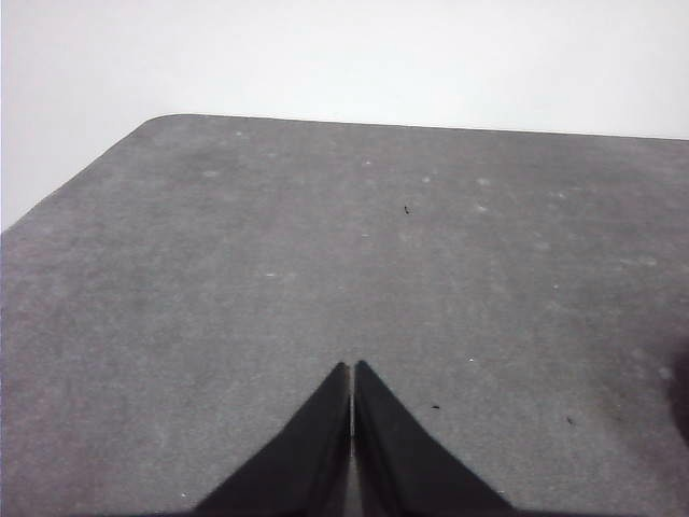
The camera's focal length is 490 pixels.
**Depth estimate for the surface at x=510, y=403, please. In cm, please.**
Roughly 27.9 centimeters from the viewpoint.

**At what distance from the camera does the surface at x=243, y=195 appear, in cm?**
49.4 centimeters from the camera.

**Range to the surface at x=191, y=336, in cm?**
Somewhere near 31.3 centimeters.

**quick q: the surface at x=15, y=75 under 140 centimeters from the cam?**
yes

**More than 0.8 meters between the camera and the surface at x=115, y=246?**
no

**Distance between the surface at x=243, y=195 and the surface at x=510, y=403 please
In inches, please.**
12.9 inches

